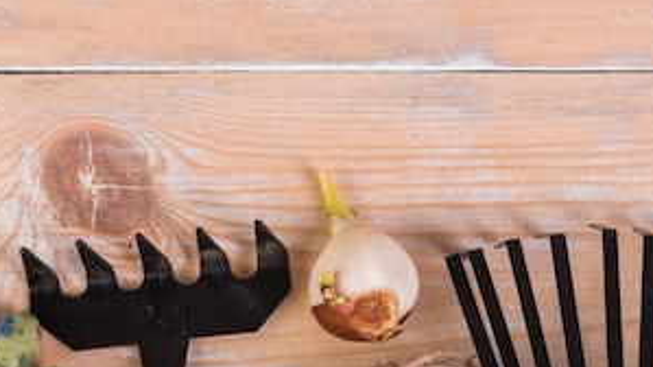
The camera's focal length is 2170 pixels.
The scene depth at point (370, 132) is 75.6 cm.
The scene depth at the metal tool head at (160, 293) is 74.3 cm.
The scene depth at point (127, 320) is 74.3 cm.
The scene depth at point (571, 289) is 73.5 cm.
The scene depth at point (110, 193) is 75.3 cm.
